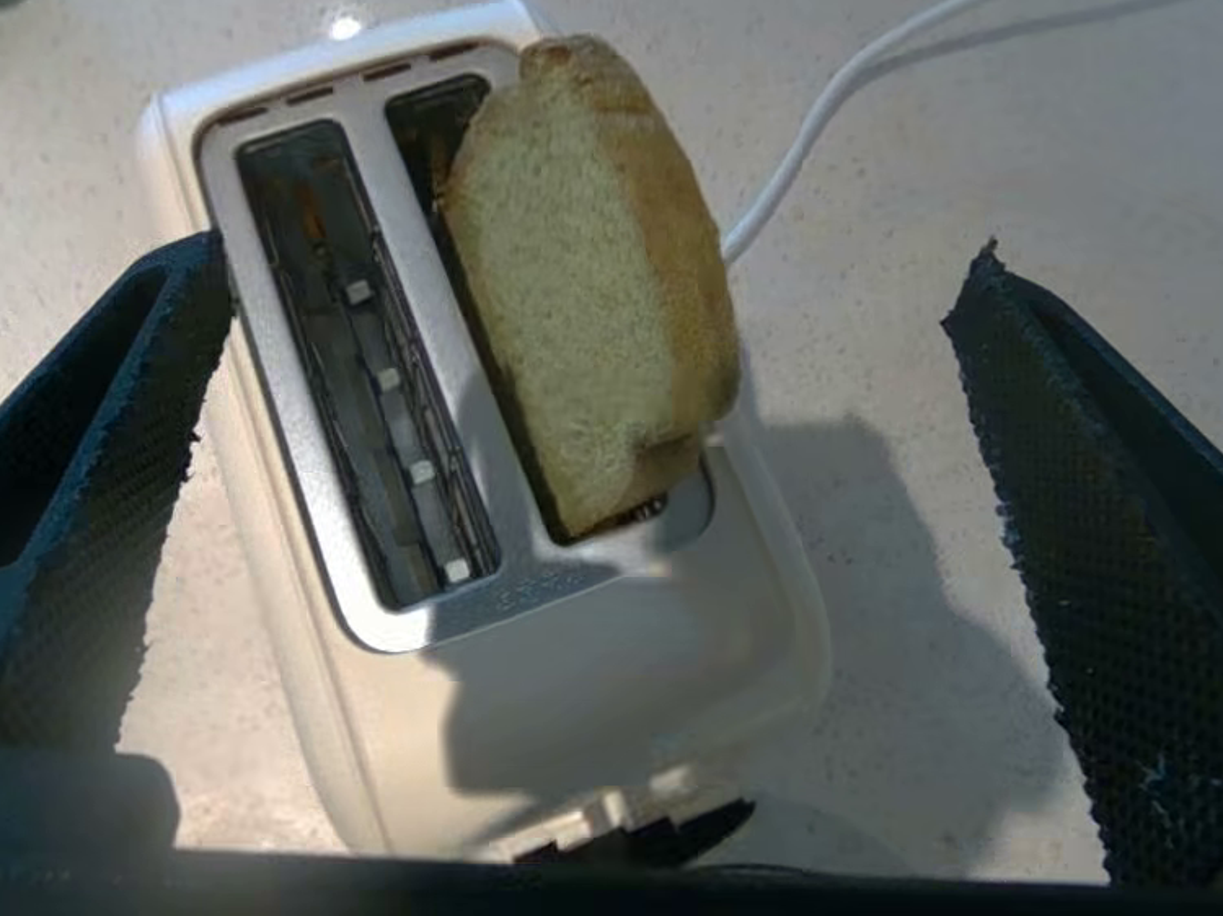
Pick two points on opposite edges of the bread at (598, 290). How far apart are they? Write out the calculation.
Real size ≈ 9.5 cm
Edge pixels: (517, 73), (672, 487)
Apparent size = sqrt((672 - 517)^2 + (487 - 73)^2) = 442 px
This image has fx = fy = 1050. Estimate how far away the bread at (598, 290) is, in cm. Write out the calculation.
Depth = focal length * real size / apparent size = 1050 * 9.5 / 442 = 22.6 cm
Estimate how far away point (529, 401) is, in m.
0.256
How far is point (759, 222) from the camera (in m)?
0.457
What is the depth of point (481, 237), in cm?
26.3
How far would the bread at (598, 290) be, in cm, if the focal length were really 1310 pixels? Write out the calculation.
Depth = focal length * real size / apparent size = 1310 * 9.5 / 442 = 28.2 cm
